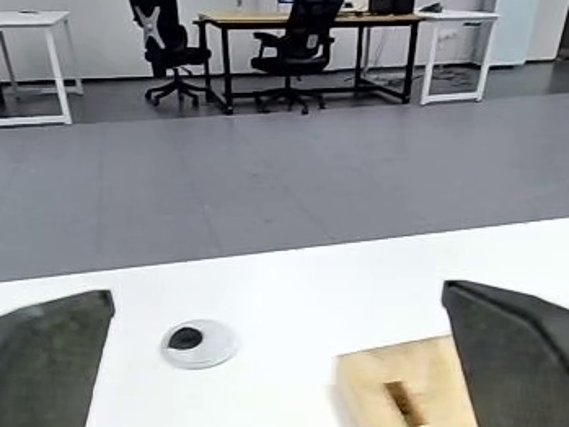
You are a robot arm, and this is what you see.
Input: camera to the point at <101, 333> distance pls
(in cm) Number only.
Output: 9.2
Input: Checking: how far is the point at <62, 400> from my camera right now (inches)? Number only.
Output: 2.9
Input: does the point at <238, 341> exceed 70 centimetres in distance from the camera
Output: no
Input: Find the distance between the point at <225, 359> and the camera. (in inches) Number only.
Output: 14.7
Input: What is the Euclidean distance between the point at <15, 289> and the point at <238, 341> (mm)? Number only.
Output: 226
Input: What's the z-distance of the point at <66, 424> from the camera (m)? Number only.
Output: 0.075
